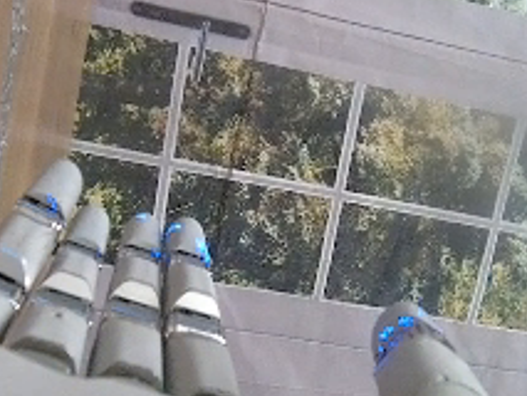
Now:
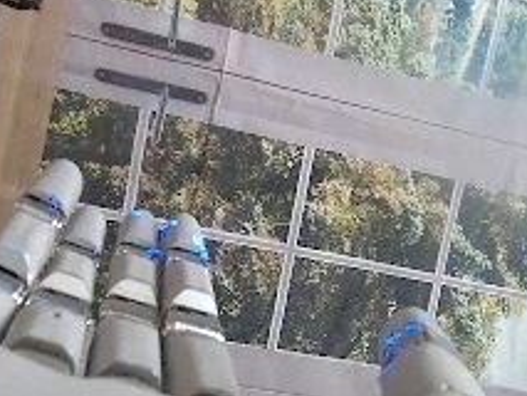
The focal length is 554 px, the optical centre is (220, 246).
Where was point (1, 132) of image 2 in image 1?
[38, 67]
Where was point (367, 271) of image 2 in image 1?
[419, 216]
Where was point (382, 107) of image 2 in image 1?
[440, 38]
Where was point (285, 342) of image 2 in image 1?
[332, 291]
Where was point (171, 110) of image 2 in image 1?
[212, 45]
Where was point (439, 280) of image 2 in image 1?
[496, 226]
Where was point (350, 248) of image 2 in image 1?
[402, 193]
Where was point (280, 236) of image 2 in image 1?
[328, 180]
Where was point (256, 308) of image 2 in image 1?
[301, 256]
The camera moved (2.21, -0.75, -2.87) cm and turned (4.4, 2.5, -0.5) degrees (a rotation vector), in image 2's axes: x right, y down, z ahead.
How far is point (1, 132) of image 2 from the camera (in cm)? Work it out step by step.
Same point in image 1: (38, 67)
Lens distortion: small, but non-square pixels can throw off triangulation
Depth ≈ 42.3 cm
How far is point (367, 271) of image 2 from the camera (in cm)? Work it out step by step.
Same point in image 1: (419, 216)
Lens distortion: small
Corrected for the turn = (419, 216) rotated by (-4.4, -2.5, 0.5) degrees = (392, 260)
Disparity in x = 392 - 367 = 25 px
Pixels from centre = 392 - 220 = 172 px
Depth = (focal length · move right - pixels from centre · move ahead) / disparity = (554 · 2.21 - 172 · (-2.87)) / 25 = (1224.34 - (-493.64)) / 25 = 1717.98 / 25 = 68.7 cm
